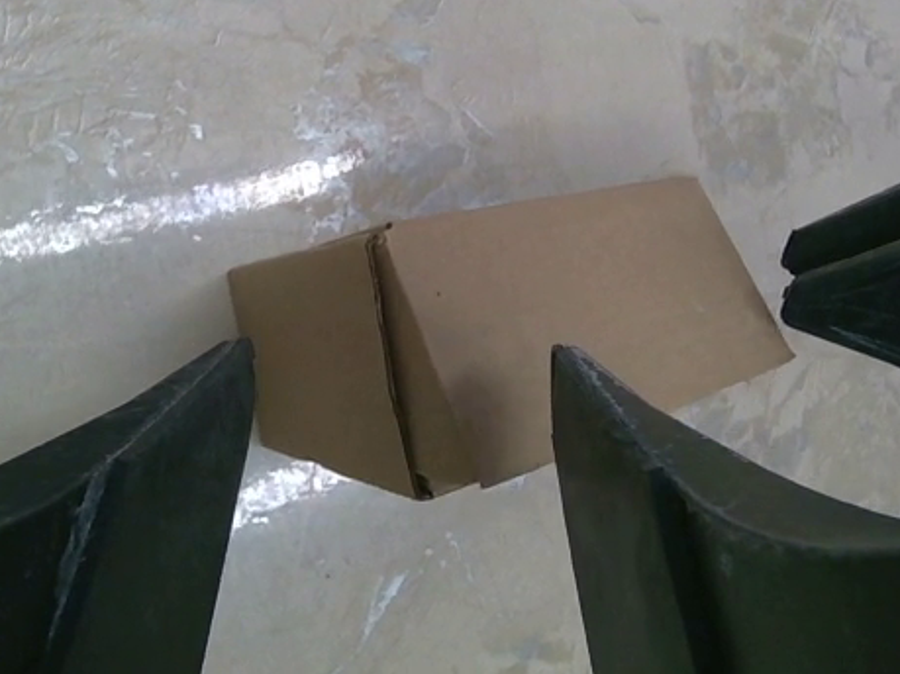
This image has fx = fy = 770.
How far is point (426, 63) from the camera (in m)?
0.30
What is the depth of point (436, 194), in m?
0.30
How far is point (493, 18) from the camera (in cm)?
32.6
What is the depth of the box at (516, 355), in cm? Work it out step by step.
True size: about 6.0 cm
Edge pixels: (486, 208), (539, 465)
Size in the image = sqrt((539 - 486)^2 + (465 - 208)^2) = 262 px
Depth = focal length * true size / size in the image = 770 * 6.0 / 262 = 17.6 cm
